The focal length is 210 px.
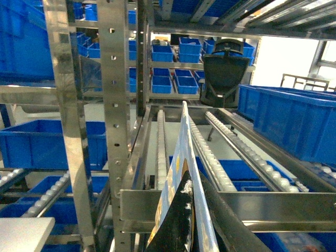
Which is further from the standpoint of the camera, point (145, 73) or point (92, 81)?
point (145, 73)

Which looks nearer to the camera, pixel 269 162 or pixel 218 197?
pixel 218 197

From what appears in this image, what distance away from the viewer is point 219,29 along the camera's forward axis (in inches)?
42.39

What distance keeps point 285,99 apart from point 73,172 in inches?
25.46

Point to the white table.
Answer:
[23,233]

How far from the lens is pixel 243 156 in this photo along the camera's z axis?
74.4cm

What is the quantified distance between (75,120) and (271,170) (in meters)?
0.523

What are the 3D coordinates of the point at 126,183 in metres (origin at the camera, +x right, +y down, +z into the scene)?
(-0.098, 0.110, 0.442)

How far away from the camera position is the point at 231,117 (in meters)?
1.102

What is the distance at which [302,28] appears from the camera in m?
1.079

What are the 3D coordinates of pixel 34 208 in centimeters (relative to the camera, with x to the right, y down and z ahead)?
(-45.5, 25.3, 68.4)

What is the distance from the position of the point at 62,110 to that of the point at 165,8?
2.275 ft

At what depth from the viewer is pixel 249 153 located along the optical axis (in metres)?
0.721

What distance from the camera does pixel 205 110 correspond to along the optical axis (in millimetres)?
1287

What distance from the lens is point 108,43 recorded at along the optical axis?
1.345ft

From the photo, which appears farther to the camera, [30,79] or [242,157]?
[242,157]

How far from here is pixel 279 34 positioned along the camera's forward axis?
110.1cm

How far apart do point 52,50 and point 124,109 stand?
172 mm
